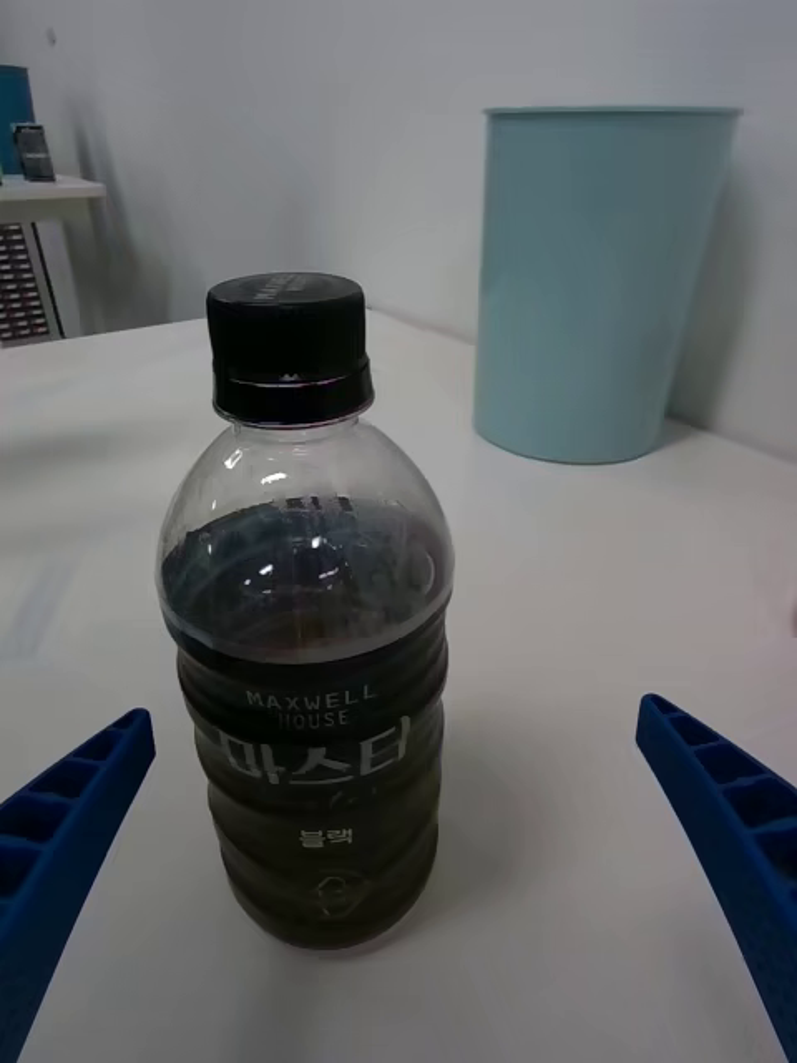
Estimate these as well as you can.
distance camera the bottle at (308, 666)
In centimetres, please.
13.0 cm.
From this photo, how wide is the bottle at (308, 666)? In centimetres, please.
6.2 cm.
